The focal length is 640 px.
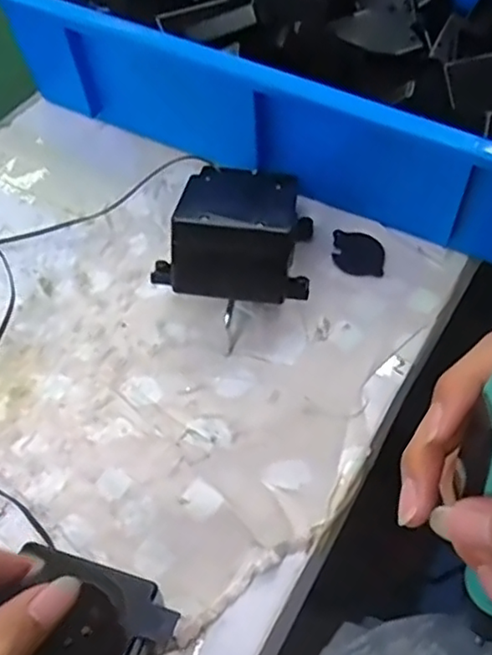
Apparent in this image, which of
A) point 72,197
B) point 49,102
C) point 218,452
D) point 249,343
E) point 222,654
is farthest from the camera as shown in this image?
point 49,102

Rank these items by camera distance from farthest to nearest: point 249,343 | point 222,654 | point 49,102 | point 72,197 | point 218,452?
point 49,102
point 72,197
point 249,343
point 218,452
point 222,654

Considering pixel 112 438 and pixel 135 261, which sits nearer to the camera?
pixel 112 438

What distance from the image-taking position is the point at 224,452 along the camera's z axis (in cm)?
32.5

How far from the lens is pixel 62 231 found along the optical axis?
1.388 feet

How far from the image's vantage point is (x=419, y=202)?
37.4 cm

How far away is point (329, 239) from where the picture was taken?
40.6cm

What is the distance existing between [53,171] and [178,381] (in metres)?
0.189

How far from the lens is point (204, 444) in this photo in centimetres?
32.5

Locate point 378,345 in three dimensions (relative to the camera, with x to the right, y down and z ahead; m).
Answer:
(0.076, 0.010, 0.363)

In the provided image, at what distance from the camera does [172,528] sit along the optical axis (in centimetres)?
30.3

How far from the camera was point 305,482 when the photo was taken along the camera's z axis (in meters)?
0.319

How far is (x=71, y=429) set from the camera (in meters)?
0.337

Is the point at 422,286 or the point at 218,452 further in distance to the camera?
the point at 422,286

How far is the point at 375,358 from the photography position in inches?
14.14

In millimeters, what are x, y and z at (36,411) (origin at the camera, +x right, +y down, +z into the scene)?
(-108, 44, 347)

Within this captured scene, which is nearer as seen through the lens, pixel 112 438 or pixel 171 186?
pixel 112 438

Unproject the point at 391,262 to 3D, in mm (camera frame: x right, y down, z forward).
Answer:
(91, -41, 395)

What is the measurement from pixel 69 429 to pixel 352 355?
15.6cm

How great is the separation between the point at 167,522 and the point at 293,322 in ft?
0.433

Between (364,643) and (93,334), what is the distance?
0.848 feet

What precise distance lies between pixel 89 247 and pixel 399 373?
20.8cm
